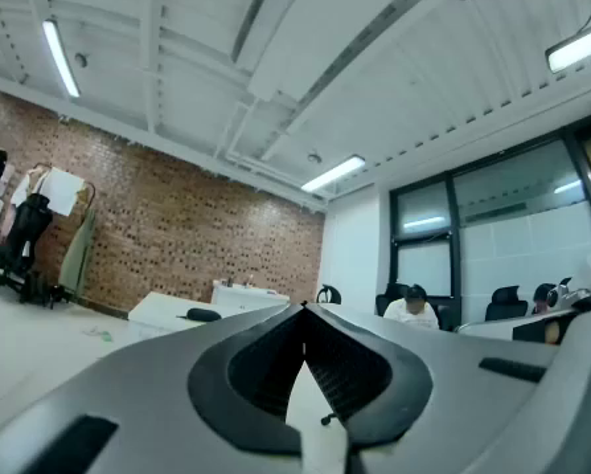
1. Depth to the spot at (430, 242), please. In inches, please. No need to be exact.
About 91 in.
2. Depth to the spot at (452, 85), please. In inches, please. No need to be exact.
About 49 in.
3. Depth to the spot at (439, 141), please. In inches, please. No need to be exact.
About 76 in.
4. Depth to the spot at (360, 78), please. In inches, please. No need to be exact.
About 57 in.
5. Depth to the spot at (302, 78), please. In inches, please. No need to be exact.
About 52 in.
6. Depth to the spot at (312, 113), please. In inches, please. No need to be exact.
About 71 in.
